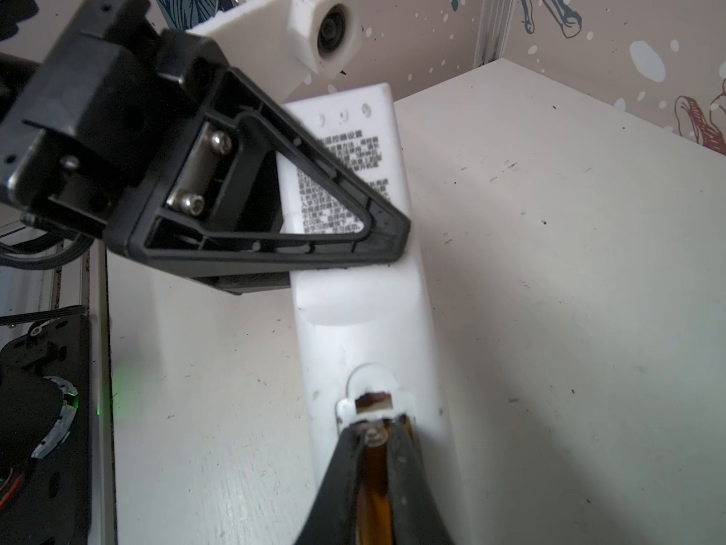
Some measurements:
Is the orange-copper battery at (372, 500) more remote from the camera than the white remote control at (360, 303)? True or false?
False

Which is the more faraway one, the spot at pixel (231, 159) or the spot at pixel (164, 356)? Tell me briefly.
Farther: the spot at pixel (164, 356)

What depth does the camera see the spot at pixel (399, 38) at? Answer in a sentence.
The camera is 52.2 centimetres from the spot at pixel (399, 38).

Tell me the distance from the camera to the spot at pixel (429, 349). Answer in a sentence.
It's about 9.9 centimetres away.

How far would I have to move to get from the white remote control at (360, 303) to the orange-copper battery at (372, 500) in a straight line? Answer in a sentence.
The distance is about 5.1 centimetres.

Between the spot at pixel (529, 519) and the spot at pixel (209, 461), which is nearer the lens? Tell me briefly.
The spot at pixel (529, 519), it seems.

